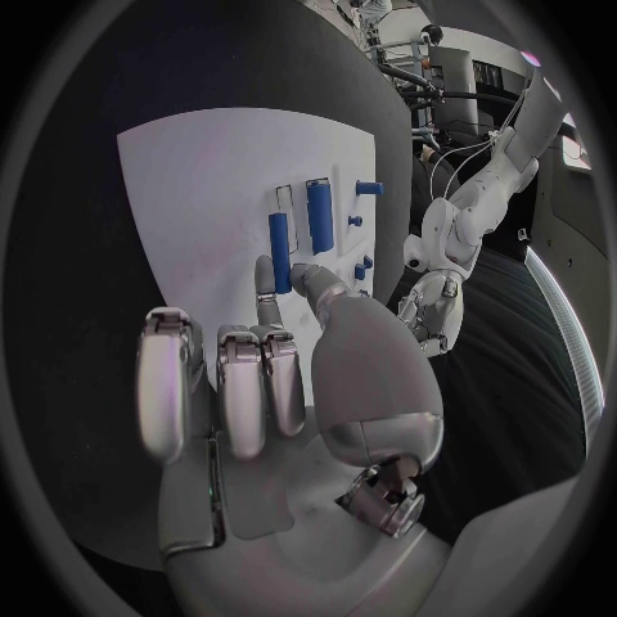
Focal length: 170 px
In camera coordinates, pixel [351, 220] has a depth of 24.5 centimeters.
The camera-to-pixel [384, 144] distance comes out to 31.7 centimeters.
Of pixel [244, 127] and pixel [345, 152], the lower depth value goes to pixel [244, 127].
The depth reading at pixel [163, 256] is 9.5 centimeters.
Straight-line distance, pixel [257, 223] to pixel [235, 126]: 7.3 centimeters.
